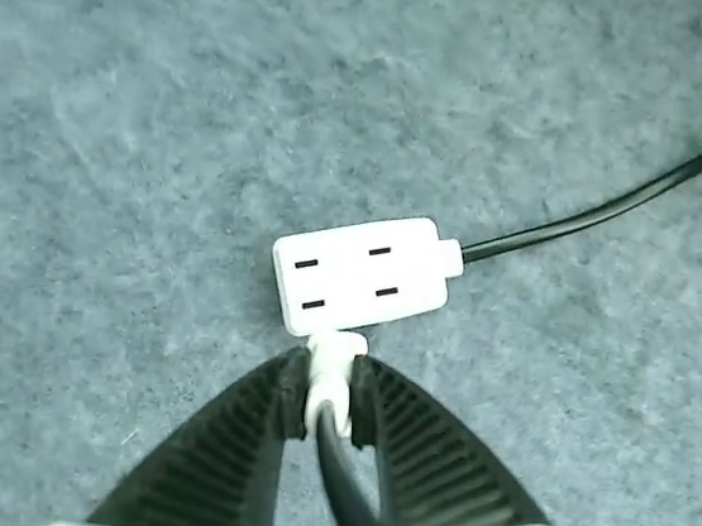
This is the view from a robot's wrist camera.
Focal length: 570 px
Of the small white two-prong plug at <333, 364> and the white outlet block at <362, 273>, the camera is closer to the small white two-prong plug.
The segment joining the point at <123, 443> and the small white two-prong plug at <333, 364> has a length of 95 millimetres.
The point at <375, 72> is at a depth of 181 millimetres.
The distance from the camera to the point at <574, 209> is 187 millimetres.
